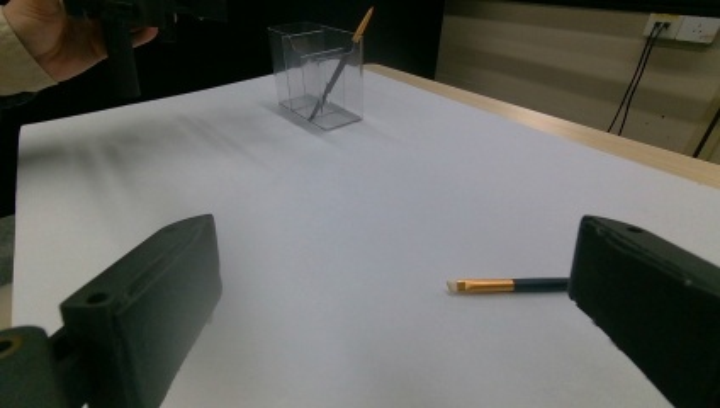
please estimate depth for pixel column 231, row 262 Approximately 26.6 centimetres.
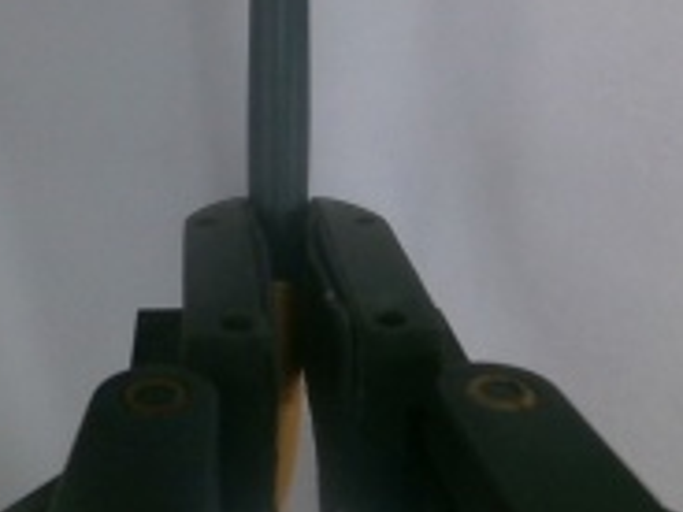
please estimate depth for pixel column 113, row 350 Approximately 15.9 centimetres.
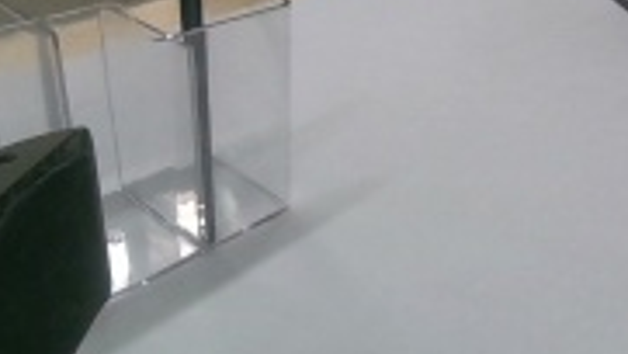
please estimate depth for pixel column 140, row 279 Approximately 26.4 centimetres.
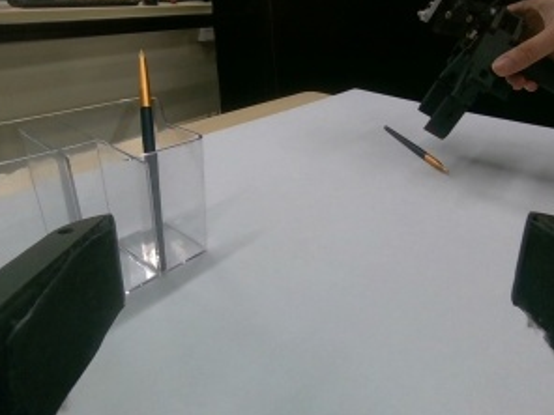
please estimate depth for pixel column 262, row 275 Approximately 27.3 centimetres.
